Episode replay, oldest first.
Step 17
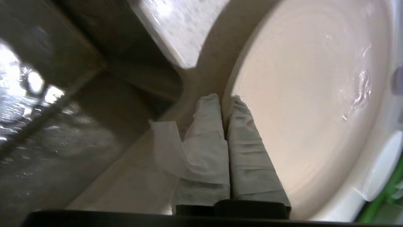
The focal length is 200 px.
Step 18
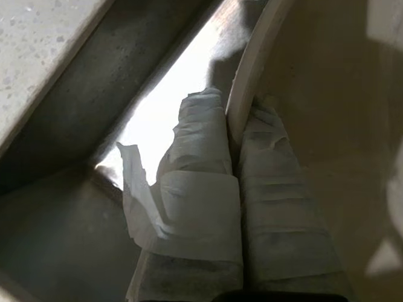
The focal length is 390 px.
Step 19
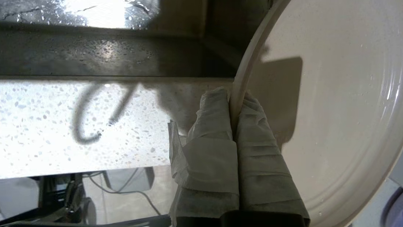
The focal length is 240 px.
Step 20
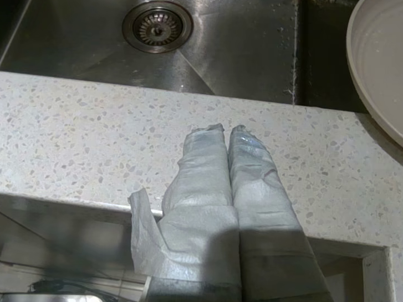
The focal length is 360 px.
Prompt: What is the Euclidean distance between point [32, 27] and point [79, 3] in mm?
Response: 92

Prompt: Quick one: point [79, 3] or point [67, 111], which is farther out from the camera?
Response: point [79, 3]

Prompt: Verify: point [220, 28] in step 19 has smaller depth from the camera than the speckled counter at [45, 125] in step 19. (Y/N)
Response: N.

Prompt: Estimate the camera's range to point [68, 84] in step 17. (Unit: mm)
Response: 289

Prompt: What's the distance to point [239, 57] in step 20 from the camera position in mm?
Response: 579

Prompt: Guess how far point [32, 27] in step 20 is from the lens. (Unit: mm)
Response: 600

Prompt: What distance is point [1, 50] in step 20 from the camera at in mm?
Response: 565

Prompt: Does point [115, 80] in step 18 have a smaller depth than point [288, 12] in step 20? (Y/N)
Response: Y.

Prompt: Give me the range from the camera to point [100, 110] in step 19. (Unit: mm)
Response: 222

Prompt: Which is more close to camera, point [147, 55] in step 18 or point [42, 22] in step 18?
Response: point [42, 22] in step 18

